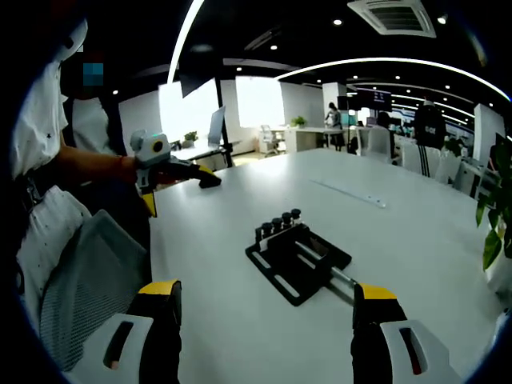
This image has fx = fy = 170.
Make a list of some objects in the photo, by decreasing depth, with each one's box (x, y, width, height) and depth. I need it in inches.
- white office chair: [261, 125, 25, 33], 174.3 in
- green potted plant: [291, 116, 15, 12], 166.4 in
- green potted plant: [182, 131, 16, 17], 115.2 in
- computer monitor: [356, 88, 36, 24], 76.9 in
- white office chair: [356, 127, 35, 36], 67.1 in
- computer monitor: [208, 106, 18, 40], 38.1 in
- white ruler: [310, 179, 76, 30], 18.2 in
- black capped vial: [291, 209, 11, 16], 12.0 in
- black capped vial: [282, 212, 10, 18], 11.7 in
- black capped vial: [272, 218, 10, 16], 11.5 in
- black capped vial: [262, 222, 11, 16], 11.4 in
- black tool holder: [246, 223, 105, 83], 9.7 in
- metal rod: [295, 241, 63, 46], 8.2 in

